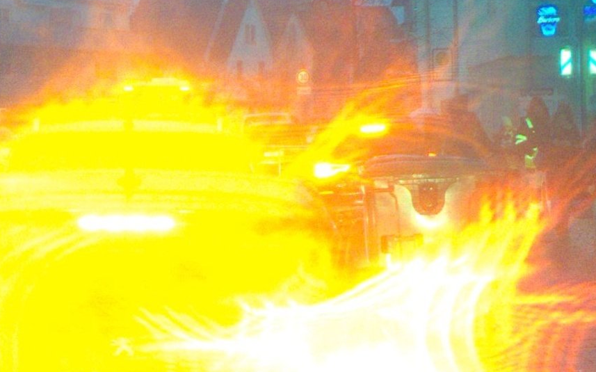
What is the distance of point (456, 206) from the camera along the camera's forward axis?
16976mm

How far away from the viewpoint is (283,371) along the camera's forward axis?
6002 mm

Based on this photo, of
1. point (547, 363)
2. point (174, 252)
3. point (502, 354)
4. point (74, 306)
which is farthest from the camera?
point (502, 354)

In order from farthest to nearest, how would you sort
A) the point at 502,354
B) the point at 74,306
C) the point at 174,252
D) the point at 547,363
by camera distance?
the point at 502,354 > the point at 547,363 > the point at 174,252 > the point at 74,306

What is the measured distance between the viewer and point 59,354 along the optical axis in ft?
19.5

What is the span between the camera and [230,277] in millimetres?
6059

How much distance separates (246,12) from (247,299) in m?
0.71

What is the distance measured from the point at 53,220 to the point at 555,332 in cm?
1163

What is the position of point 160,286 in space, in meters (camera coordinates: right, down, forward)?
(-0.36, 0.26, 6.20)

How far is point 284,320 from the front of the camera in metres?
6.05

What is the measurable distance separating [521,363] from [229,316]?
10.5 meters

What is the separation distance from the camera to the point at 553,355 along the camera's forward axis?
16.4 meters

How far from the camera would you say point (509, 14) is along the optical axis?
173 feet

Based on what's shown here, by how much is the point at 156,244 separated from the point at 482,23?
56417mm

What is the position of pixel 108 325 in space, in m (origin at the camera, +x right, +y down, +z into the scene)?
(-0.48, 0.35, 6.06)

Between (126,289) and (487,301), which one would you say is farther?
(487,301)

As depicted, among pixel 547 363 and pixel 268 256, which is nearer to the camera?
pixel 268 256

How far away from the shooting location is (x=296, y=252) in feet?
20.8

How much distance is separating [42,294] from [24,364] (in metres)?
0.18

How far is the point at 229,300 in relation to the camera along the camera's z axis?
6.06 metres

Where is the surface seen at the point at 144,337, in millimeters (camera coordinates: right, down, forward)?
(-384, 377, 5952)

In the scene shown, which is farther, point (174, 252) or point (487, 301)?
point (487, 301)

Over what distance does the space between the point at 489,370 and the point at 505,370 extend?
0.12m
